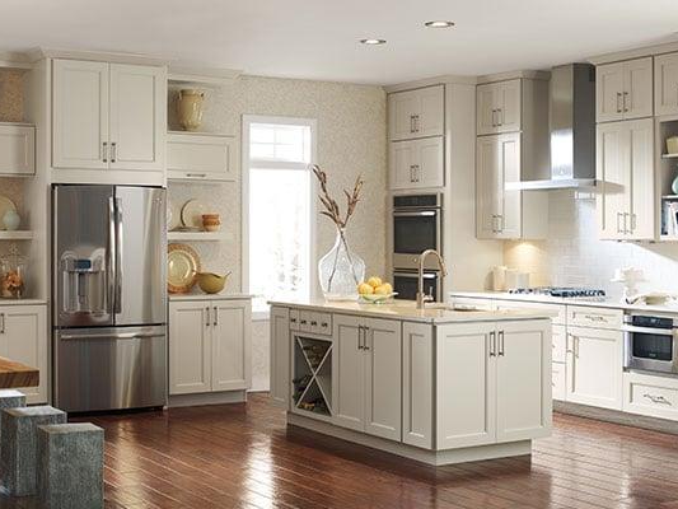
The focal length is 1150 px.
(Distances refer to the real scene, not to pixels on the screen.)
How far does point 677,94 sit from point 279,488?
4030 millimetres

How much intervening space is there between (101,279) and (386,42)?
2686 millimetres

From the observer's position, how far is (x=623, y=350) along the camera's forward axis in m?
7.99

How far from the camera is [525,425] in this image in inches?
269

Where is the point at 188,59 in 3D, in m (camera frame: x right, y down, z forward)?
(-1.15, -1.50, 8.82)

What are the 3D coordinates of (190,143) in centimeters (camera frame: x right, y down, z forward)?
(-118, -89, 912)

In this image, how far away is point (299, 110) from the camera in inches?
393

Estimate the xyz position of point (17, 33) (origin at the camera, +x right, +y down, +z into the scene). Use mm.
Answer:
(-2166, -1485, 7705)

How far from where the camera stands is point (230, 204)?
9.66 metres

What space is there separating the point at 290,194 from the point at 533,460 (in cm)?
403

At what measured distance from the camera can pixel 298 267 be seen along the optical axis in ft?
33.1

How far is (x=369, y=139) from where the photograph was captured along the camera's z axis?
1036cm

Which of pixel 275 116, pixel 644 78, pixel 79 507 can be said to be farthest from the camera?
pixel 275 116

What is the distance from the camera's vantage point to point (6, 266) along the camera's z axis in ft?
28.3

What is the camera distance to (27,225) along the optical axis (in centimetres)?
871

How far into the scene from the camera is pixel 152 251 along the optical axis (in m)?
8.60

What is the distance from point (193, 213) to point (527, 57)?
2.95 m

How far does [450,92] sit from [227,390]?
3122 mm

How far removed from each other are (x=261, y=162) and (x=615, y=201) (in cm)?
304

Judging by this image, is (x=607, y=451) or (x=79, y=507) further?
(x=607, y=451)

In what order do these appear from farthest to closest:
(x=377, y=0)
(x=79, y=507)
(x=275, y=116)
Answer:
(x=275, y=116)
(x=377, y=0)
(x=79, y=507)

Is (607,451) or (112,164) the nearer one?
(607,451)

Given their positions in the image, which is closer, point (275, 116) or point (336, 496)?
point (336, 496)
